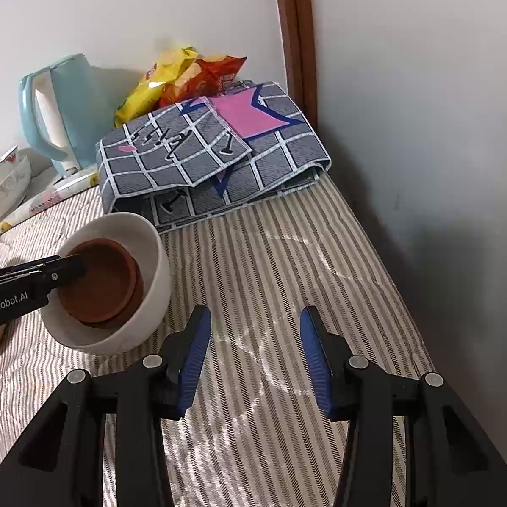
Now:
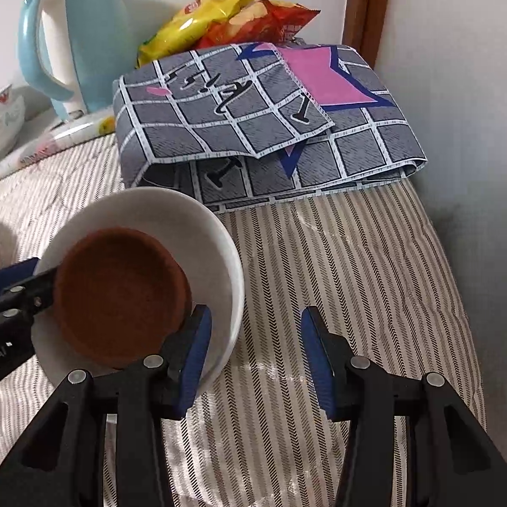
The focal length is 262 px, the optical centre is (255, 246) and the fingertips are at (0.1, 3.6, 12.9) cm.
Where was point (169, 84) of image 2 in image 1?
[134, 142]
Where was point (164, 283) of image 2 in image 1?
[133, 281]
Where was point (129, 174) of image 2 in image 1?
[106, 208]
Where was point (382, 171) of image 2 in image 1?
[291, 177]
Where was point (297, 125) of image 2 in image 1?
[224, 157]
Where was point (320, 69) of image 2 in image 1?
[243, 109]
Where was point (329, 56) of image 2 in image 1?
[251, 96]
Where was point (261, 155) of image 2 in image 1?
[196, 184]
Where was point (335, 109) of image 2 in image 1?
[255, 138]
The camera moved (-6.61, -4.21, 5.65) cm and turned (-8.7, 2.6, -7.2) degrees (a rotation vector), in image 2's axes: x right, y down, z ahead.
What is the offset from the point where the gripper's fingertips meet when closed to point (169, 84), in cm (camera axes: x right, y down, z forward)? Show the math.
In image 1: (134, 142)
Lens distortion: too large to triangulate
Depth ~ 20.2 cm
Right of the camera ~ -8.1 cm
Down from the camera ~ -15.2 cm
Offset = (right, down, depth) - fingertips = (-8.1, -15.2, 20.2) - (0.1, 3.6, 12.9) = (-8.2, -18.8, 7.3) cm
Between the fingers? no
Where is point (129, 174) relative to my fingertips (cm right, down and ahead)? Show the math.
In image 1: (106, 208)
Lens distortion: too large to triangulate
Depth ~ 15.0 cm
Right of the camera ~ -8.1 cm
Down from the camera ~ -4.6 cm
Offset = (right, down, depth) - fingertips = (-8.1, -4.6, 15.0) - (0.1, 3.6, 12.9) = (-8.2, -8.2, 2.1) cm
Between the fingers? no
